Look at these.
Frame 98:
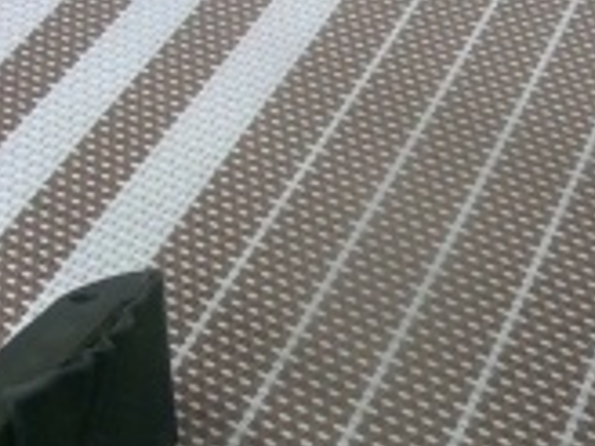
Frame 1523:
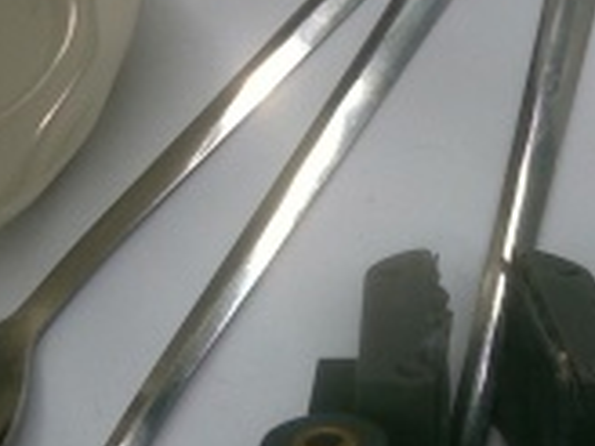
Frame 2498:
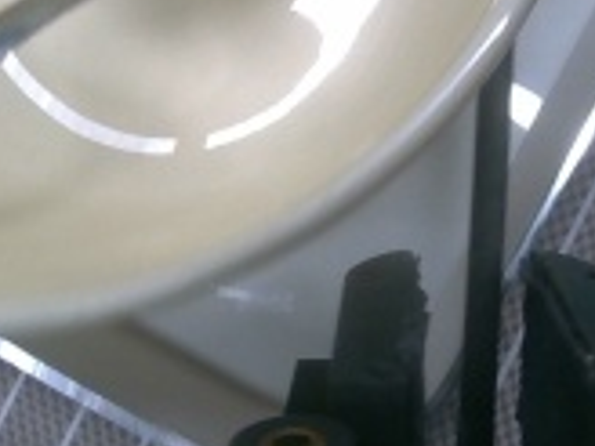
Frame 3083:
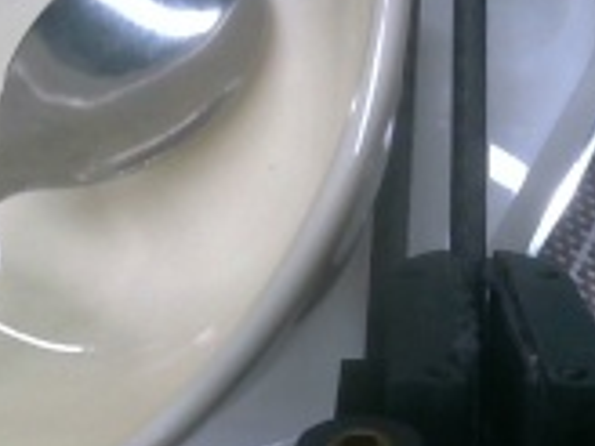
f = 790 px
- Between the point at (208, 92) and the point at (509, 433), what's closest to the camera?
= point at (509, 433)
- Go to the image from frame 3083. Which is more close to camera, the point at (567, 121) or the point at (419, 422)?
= point at (419, 422)
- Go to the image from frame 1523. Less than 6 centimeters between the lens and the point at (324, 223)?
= no
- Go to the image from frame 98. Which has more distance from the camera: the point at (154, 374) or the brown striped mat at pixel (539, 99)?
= brown striped mat at pixel (539, 99)
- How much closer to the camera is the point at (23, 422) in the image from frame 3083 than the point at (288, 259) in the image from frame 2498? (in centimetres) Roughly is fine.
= 3
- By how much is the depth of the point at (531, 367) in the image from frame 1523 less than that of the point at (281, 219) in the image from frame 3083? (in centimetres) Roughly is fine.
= 5
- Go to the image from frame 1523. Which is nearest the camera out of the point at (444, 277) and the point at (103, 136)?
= point at (444, 277)
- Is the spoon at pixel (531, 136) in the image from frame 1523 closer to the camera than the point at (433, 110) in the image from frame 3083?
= yes
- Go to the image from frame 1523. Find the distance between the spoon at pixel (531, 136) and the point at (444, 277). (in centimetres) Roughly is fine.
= 3
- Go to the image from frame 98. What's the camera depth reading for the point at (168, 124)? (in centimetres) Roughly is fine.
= 13
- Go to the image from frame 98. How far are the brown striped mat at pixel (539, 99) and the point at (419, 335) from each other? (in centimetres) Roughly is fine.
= 5
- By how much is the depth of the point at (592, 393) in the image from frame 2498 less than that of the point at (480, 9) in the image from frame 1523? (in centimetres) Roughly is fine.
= 6
